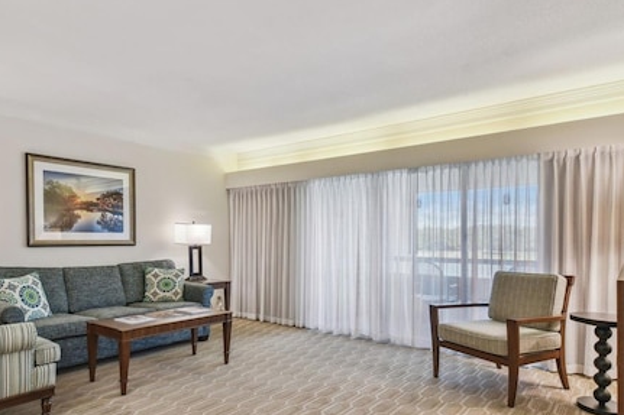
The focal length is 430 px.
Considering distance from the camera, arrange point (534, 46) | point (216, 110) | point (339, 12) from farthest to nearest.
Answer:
point (216, 110) → point (534, 46) → point (339, 12)

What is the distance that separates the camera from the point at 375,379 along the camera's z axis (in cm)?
355

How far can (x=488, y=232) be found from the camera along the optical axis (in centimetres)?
428

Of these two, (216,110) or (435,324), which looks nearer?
(435,324)

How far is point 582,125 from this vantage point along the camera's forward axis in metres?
3.85

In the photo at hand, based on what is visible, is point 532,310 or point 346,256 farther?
point 346,256

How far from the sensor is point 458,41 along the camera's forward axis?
3.04 metres

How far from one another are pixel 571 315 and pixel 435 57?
84.3 inches

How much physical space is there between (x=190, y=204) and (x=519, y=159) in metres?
4.18

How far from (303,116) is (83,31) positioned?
2.40 m

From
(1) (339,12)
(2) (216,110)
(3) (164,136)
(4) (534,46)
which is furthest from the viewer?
(3) (164,136)

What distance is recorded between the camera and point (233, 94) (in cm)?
408

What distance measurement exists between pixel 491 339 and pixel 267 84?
2746 millimetres

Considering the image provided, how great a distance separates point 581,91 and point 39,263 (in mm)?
5571

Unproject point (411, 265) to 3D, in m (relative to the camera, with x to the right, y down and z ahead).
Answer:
(1.11, 0.65, 4.77)

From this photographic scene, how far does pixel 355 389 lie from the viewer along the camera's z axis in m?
3.30

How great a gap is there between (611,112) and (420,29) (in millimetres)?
2217

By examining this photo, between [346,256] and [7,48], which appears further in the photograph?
[346,256]

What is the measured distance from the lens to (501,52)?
3.24 metres

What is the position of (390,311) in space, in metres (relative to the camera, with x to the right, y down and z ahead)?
(0.90, 1.21, 4.92)

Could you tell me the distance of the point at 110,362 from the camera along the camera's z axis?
13.3ft

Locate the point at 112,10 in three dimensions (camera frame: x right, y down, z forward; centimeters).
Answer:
(-117, -114, 263)

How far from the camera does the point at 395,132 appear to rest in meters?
5.15
